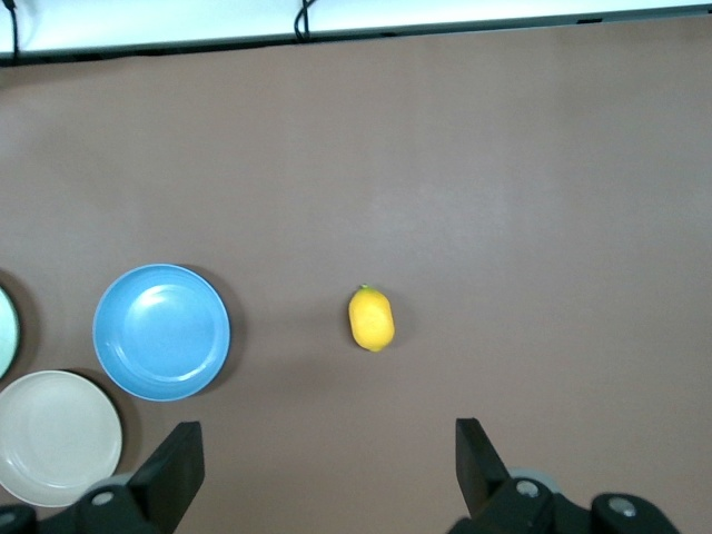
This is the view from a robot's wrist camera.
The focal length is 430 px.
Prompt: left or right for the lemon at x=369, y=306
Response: Right.

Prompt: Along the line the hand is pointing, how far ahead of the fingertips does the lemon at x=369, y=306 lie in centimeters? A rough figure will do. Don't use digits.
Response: Forty-one centimetres.

